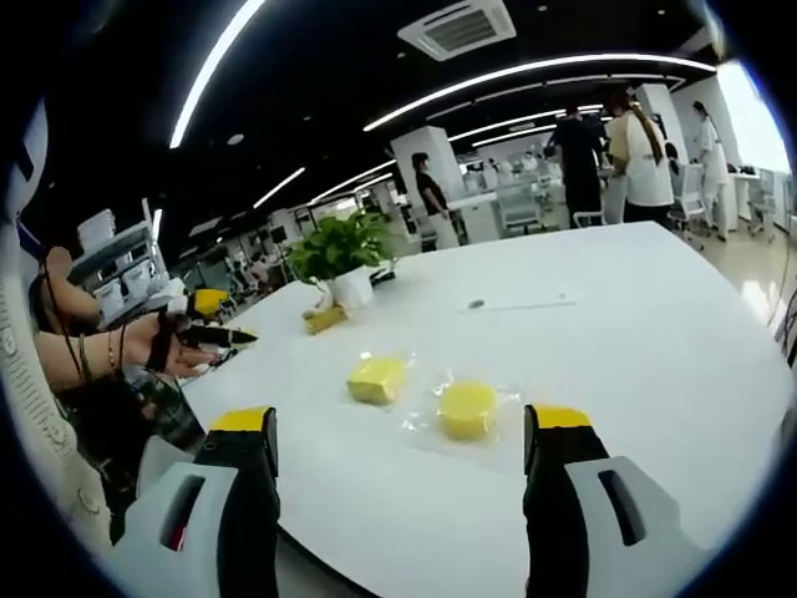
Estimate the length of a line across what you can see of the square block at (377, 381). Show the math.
True size ≈ 10.1 cm
Endpoints: (346, 381), (404, 381)
Size in pixels = 404 - 346 = 58 px
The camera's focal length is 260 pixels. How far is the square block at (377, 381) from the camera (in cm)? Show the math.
Distance from the camera = focal length * true size / size in pixels = 260 * 10.1 / 58 = 45.3 cm
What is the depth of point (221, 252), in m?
5.059
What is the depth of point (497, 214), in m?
3.114
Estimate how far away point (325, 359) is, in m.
0.634
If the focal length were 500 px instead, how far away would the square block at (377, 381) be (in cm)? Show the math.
Distance from the camera = focal length * true size / size in pixels = 500 * 10.1 / 58 = 87.1 cm
